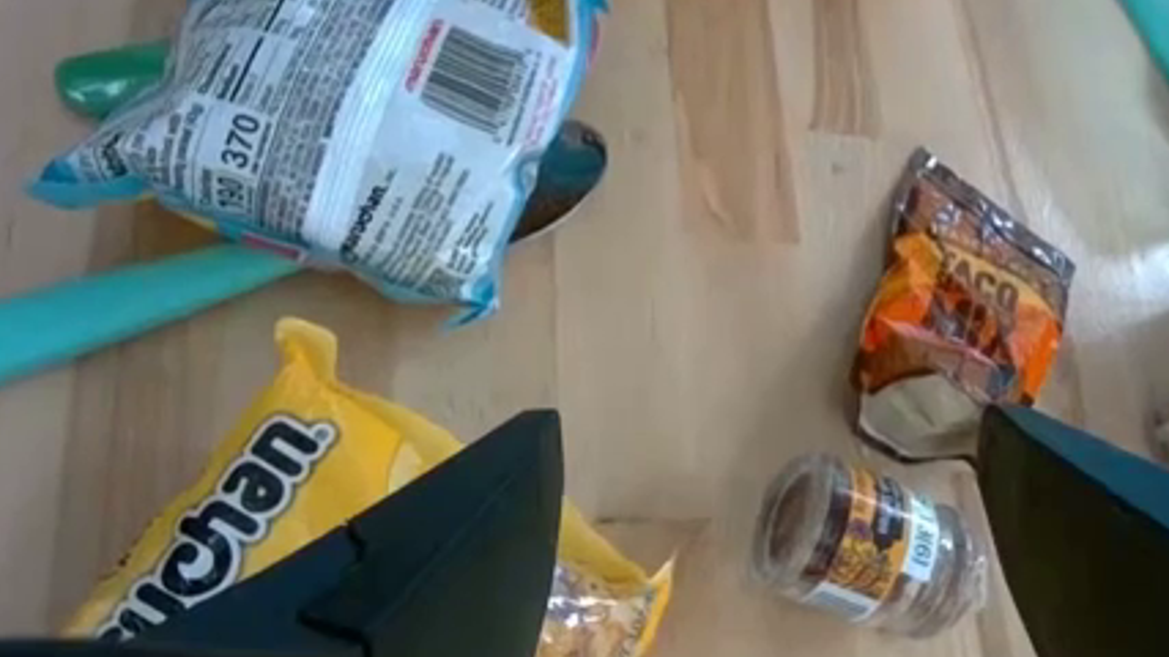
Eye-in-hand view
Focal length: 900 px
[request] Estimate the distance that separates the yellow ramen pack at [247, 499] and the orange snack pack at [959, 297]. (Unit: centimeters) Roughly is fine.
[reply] 22cm.
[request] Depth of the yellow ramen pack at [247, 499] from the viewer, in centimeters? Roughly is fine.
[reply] 18cm.
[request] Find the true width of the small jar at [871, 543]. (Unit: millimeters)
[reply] 40mm.
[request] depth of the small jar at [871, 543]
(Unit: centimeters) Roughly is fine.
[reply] 23cm.
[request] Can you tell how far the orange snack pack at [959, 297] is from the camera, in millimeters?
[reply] 304mm.
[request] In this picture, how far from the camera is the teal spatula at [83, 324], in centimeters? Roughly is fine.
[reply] 22cm.
